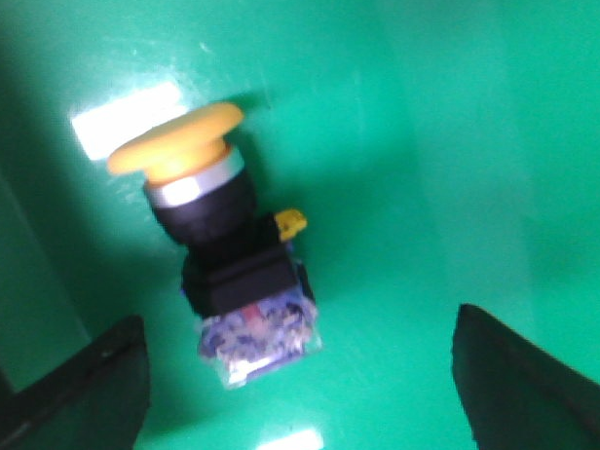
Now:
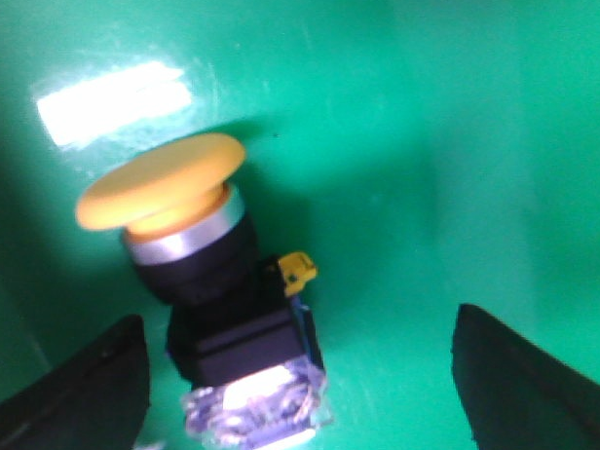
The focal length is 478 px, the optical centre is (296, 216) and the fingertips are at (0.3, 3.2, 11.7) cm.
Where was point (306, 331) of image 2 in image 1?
[298, 271]
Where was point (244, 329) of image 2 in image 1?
[246, 264]
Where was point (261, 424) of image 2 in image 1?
[262, 350]
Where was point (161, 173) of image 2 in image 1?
[175, 128]
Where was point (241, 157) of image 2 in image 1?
[240, 117]
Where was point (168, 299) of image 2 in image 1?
[182, 239]
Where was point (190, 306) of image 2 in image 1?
[200, 243]
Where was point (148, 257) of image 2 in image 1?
[165, 200]
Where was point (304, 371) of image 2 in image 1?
[297, 302]
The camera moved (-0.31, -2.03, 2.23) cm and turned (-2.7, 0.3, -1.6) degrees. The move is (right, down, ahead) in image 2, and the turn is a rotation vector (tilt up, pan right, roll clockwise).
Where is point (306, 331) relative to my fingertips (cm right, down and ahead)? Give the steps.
Same point in image 1: (298, 271)
Lens distortion: small
With the camera's turn undone = (298, 271) rotated by (2.7, -0.3, 1.6) degrees = (294, 248)
Shift in y = 248 - 331 = -83 px
Pixels from centre = 248 - 216 = 32 px
Depth = (focal length × move down - pixels from centre × move ahead) / shift = (478 × (-2.03) - 32 × 2.23) / (-83) = (-970.34 - 71.36) / (-83) = -1041.7 / (-83) = 12.6 cm
Right of the camera = (x - centre x) × depth / focal length = (306 - 296) × 12.6 / 478 = 0.3 cm
Down from the camera = (y - centre y) × depth / focal length = (331 - 216) × 12.6 / 478 = 3.0 cm
From the fingertips = (right, down, depth) - fingertips = (0.3, 3.0, 12.6) - (0.3, 3.2, 11.7) = (0.0, -0.2, 0.9) cm
Between the fingers? maybe
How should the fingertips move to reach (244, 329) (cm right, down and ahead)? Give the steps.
Same point in image 1: (246, 264)
Lens distortion: small
With the camera's turn undone = (246, 264) rotated by (2.7, -0.3, 1.6) degrees = (243, 240)
Shift in y = 240 - 329 = -89 px
Pixels from centre = 240 - 216 = 24 px
Depth = (focal length × move down - pixels from centre × move ahead) / shift = (478 × (-2.03) - 24 × 2.23) / (-89) = (-970.34 - 53.52) / (-89) = -1023.86 / (-89) = 11.5 cm
Right of the camera = (x - centre x) × depth / focal length = (244 - 296) × 11.5 / 478 = -1.3 cm
Down from the camera = (y - centre y) × depth / focal length = (329 - 216) × 11.5 / 478 = 2.7 cm
From the fingertips = (right, down, depth) - fingertips = (-1.3, 2.7, 11.5) - (0.3, 3.2, 11.7) = (-1.6, -0.5, -0.2) cm
Between the fingers? yes
